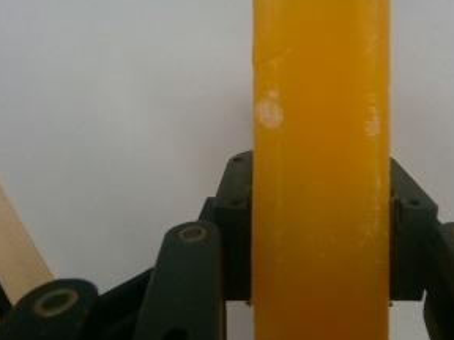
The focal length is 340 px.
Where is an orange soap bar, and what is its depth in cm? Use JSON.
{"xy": [320, 44], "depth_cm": 7.6}
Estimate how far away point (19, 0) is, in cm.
18.2
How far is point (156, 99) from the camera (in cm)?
17.5
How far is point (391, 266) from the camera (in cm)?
7.8
